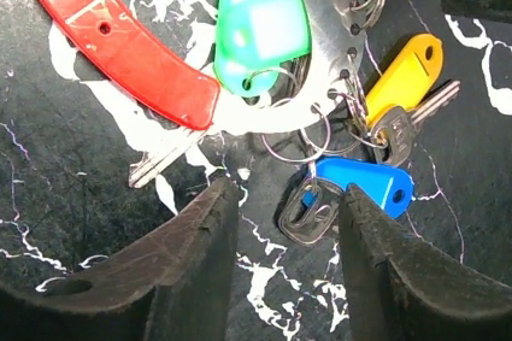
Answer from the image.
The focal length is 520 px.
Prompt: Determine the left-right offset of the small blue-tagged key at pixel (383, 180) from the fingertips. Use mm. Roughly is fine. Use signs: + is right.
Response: 36

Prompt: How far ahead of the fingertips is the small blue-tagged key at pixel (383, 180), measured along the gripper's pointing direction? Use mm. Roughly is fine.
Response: 30

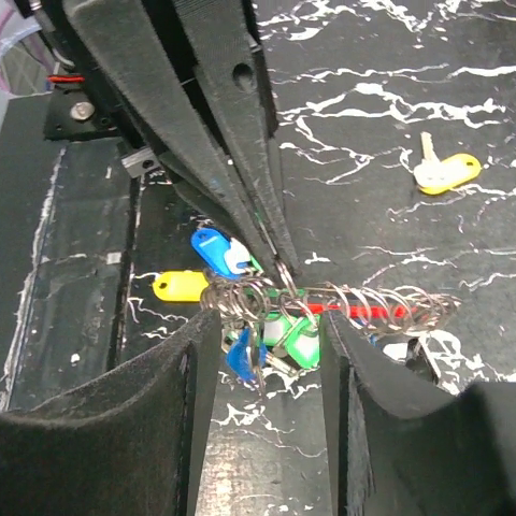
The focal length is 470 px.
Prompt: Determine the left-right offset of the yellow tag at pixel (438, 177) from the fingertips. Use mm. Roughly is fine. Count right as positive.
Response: 114

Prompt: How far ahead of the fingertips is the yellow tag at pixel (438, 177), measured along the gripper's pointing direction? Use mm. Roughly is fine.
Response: 176

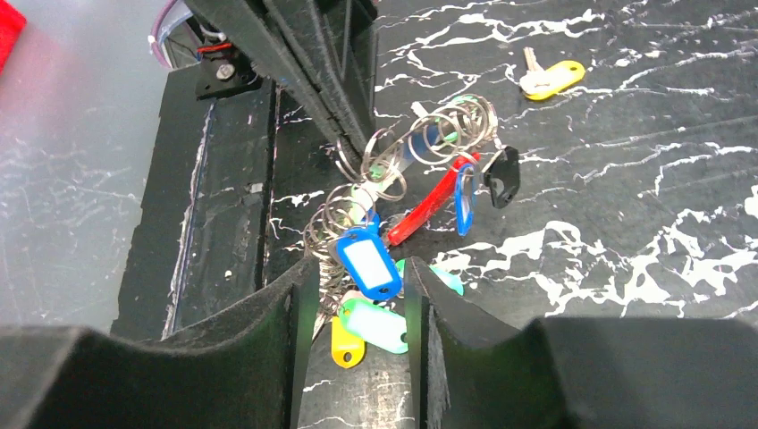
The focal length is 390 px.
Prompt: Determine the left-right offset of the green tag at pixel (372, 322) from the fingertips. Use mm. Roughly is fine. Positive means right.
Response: 4

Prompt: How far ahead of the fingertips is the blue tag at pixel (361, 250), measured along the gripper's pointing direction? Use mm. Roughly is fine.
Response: 25

